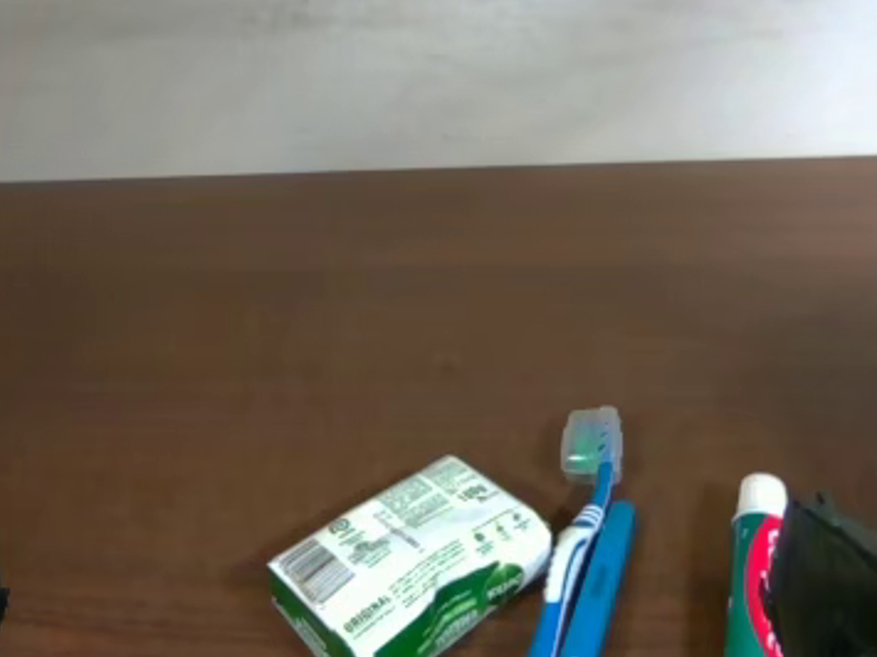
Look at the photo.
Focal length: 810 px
Would turning the camera to the right make the toothpaste tube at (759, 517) drift toward the edge of the frame?
a. no
b. yes

a

In a horizontally flipped copy of this photo, which side of the toothpaste tube would the green-and-white Dettol soap pack be on: right or left?
a. left
b. right

b

